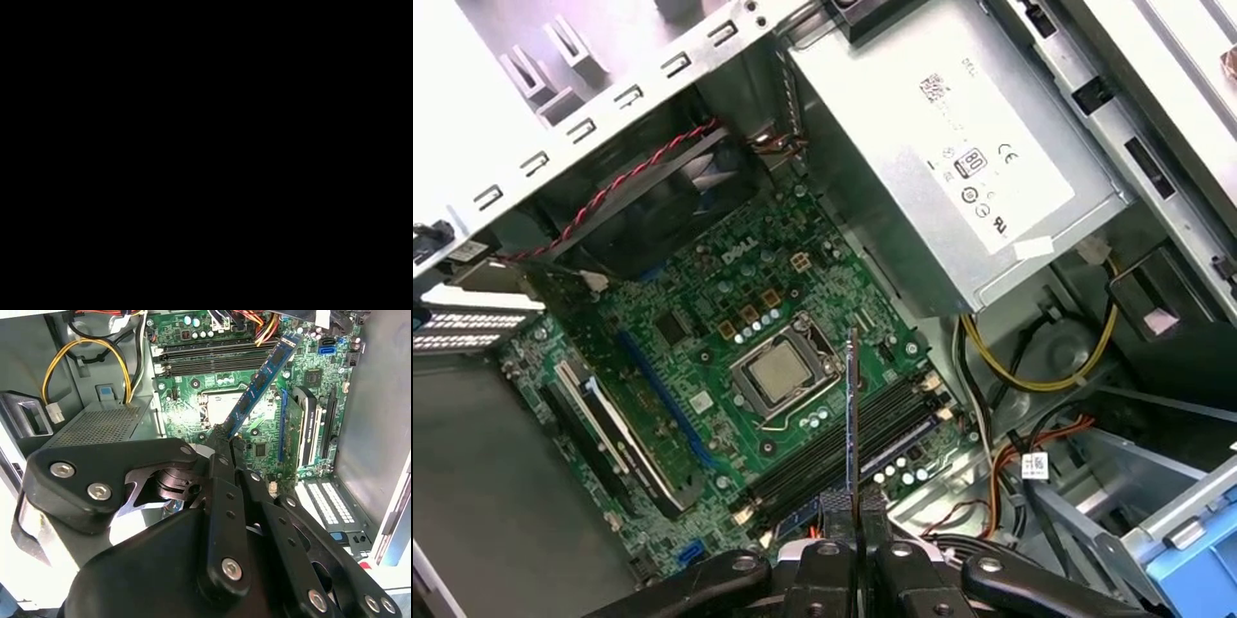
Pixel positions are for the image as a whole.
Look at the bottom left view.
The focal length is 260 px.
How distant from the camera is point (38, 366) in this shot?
25.6cm

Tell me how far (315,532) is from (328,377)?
0.898ft

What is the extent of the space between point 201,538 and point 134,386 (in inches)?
10.91

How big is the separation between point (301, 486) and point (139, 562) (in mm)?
365

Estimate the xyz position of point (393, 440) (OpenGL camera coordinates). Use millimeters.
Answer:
(191, 23, -254)

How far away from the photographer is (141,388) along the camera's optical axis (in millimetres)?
333

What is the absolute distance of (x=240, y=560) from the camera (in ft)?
0.23

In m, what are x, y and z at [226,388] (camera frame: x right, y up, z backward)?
(0.029, 0.094, -0.323)

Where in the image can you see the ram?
[261,383]

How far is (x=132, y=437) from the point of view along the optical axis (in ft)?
0.79

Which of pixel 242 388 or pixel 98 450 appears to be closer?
pixel 98 450

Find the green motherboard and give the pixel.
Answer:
(308, 380)

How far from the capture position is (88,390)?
1.103 feet

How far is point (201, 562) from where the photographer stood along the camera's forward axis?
6.8cm

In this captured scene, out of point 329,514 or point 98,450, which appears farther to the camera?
point 329,514

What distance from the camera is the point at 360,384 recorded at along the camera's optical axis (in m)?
0.30

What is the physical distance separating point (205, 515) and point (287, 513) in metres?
0.04

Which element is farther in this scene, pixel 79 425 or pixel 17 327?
pixel 79 425

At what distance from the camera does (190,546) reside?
0.244 feet
